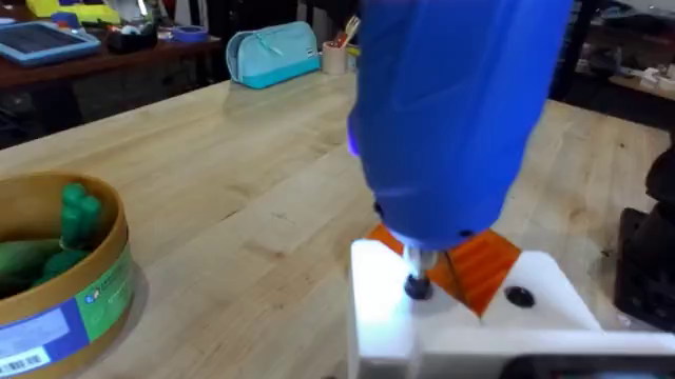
### Range to the white wedge-shaped plastic holder near (423, 315), in cm?
9.0

### How far is the spot at (287, 300) from where the picture was taken, in cm?
34.1

### Would you say the spot at (182, 288) lies more than 78 centimetres from where the camera is?
No.

### From where this photo was taken, how far away is the spot at (624, 268), in cm?
40.0

### Quick one: depth of the spot at (390, 247), in cm?
11.4

